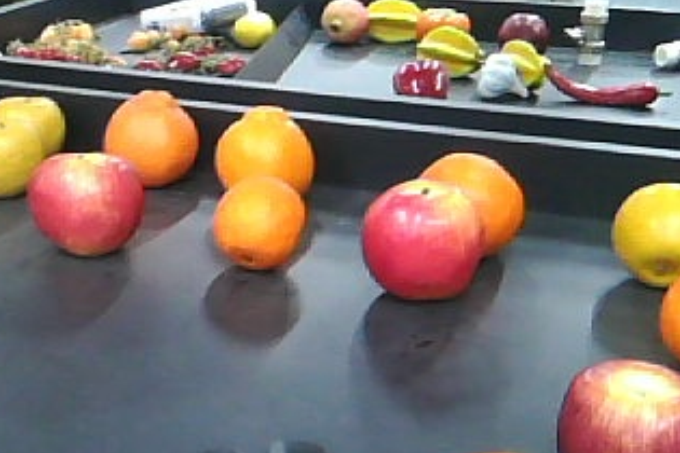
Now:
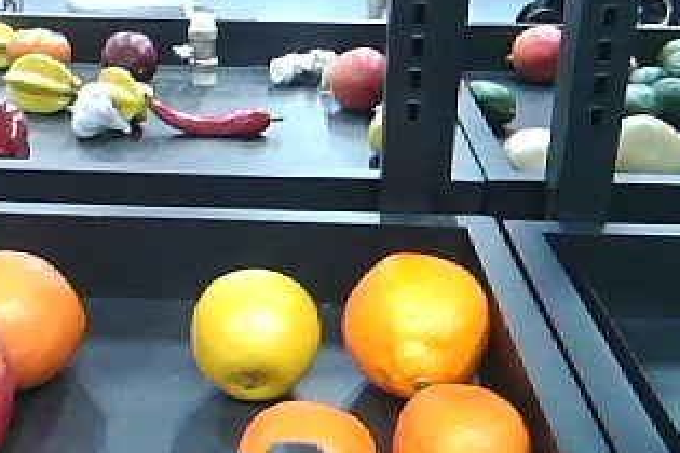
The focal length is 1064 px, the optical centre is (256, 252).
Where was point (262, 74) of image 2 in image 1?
[645, 59]
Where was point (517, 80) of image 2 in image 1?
out of view
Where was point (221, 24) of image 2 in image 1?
[611, 11]
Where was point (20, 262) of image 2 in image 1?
[481, 161]
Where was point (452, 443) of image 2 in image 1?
out of view
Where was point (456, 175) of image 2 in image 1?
out of view
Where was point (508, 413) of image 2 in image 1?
out of view
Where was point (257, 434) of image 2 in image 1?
out of view
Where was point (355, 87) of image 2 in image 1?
out of view
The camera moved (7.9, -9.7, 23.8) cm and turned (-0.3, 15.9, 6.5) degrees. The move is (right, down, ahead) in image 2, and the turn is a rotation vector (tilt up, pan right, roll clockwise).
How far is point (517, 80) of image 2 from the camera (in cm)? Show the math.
Match in image 1: out of view, so can't triangulate
Depth ≈ 150.6 cm
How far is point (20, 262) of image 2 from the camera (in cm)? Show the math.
Match in image 1: (481, 161)
Lens distortion: small
Corrected for the turn = (481, 161) rotated by (0.3, -15.9, -6.5) degrees = (171, 149)
Parallax in x = 171 - 20 = 151 px
Pixels from centre = 171 - 256 = -85 px
Depth = (focal length · move right - pixels from centre · move ahead) / parallax = (1064 · 7.9 - (-85) · 23.8) / 151 = (8405.6 - (-2023)) / 151 = 10428.6 / 151 = 69.1 cm
